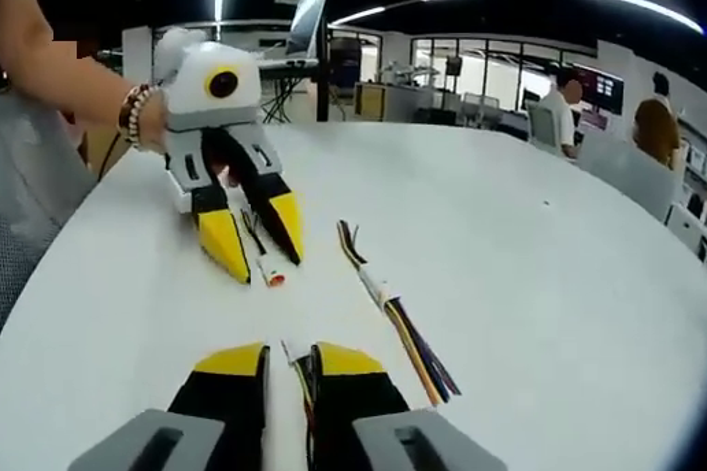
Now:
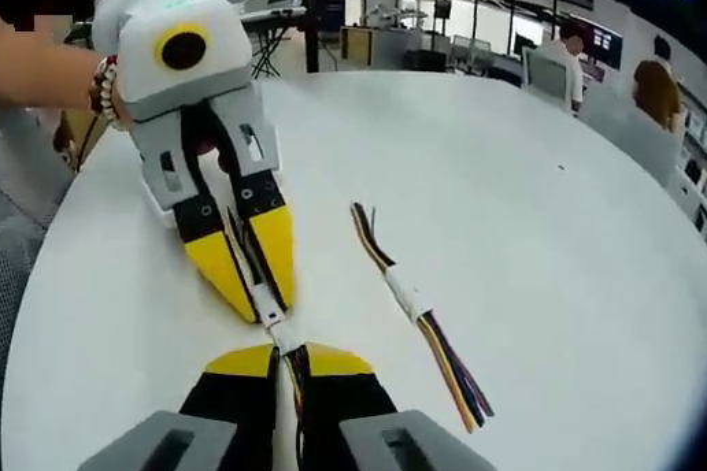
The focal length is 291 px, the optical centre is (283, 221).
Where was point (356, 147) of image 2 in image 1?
[350, 181]
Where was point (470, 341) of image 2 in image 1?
[437, 331]
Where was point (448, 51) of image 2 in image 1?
[458, 109]
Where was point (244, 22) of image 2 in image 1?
[261, 69]
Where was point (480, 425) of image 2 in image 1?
[445, 401]
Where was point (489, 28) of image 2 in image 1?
[498, 84]
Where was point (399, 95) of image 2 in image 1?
[398, 143]
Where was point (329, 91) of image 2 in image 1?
[336, 137]
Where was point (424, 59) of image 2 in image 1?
[434, 116]
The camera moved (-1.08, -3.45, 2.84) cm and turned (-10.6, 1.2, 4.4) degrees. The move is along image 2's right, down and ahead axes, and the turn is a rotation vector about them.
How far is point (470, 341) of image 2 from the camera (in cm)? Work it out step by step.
In image 1: (437, 331)
Lens distortion: too large to triangulate
Estimated depth ≈ 11.9 cm
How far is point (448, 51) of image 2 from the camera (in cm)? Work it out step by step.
In image 1: (458, 109)
Lens distortion: too large to triangulate
Estimated depth ≈ 387.8 cm
